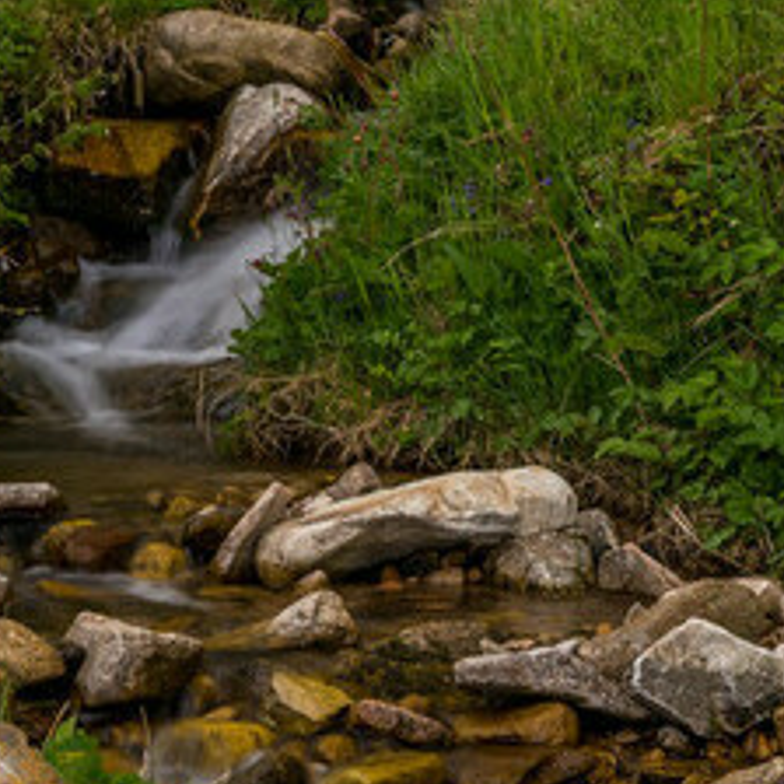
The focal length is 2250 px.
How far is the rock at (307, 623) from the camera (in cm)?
647.7
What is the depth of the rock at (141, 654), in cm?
609.0
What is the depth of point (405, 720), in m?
5.836
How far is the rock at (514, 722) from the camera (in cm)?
588.9
